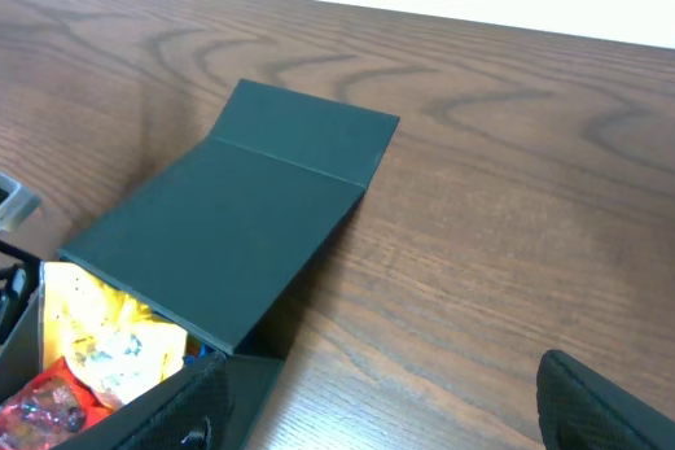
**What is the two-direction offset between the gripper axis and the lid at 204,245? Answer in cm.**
14.6 left, then 8.5 down

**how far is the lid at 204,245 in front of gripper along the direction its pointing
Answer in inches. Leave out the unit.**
9.4

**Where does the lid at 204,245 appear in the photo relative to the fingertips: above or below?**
above

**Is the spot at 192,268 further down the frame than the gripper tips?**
no

